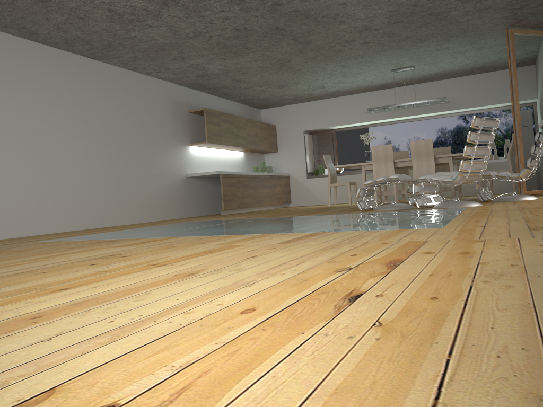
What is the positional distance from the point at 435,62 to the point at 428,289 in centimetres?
799

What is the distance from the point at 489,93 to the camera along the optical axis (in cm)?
942

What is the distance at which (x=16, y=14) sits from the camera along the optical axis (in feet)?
16.8

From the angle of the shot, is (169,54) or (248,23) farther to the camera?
(169,54)

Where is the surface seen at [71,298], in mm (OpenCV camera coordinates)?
(-608, 330, 1428)

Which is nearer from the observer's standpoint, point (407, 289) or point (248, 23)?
point (407, 289)

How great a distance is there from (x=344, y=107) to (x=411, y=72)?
207 cm

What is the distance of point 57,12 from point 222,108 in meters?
5.05

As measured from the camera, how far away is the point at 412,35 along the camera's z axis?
6802 mm

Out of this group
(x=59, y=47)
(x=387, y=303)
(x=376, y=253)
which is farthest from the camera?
(x=59, y=47)

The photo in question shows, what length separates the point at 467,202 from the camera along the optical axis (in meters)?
5.29

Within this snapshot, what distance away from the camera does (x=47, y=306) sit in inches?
52.4

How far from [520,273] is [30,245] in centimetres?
389

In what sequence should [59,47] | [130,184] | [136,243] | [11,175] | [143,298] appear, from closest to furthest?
1. [143,298]
2. [136,243]
3. [11,175]
4. [59,47]
5. [130,184]

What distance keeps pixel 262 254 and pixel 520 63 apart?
6192 mm

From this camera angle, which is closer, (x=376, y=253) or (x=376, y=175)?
(x=376, y=253)

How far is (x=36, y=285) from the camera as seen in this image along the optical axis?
172 centimetres

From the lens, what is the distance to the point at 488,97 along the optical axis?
9.43 metres

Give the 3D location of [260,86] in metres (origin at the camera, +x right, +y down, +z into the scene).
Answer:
(-0.22, -2.02, 9.20)

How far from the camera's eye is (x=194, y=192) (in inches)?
349

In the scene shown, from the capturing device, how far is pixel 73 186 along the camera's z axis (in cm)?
636

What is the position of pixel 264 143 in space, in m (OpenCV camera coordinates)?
(-0.16, -1.06, 10.83)

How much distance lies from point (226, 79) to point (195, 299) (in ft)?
24.9
